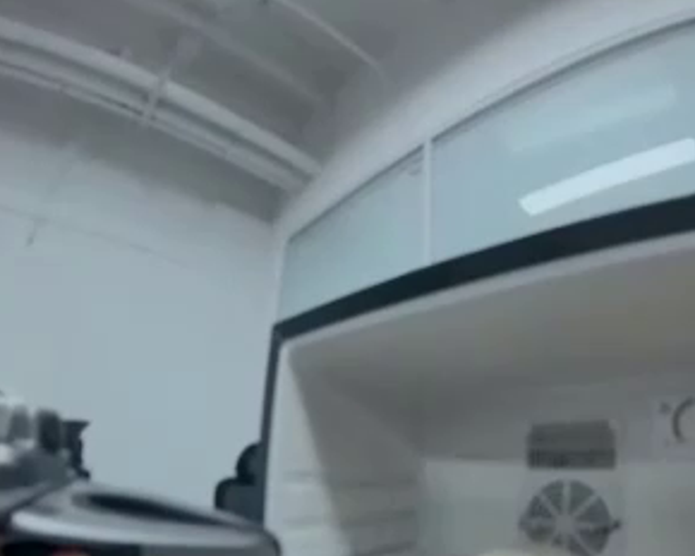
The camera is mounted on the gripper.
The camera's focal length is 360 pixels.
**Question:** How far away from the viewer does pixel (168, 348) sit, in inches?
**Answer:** about 67 in

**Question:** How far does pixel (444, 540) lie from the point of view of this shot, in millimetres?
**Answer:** about 305 mm

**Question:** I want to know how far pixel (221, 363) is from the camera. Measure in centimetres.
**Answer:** about 184 cm

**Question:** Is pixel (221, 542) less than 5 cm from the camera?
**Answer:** no

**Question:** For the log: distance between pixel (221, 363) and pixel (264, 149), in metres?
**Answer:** about 1.22 m

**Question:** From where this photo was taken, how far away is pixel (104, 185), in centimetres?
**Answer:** about 187 cm

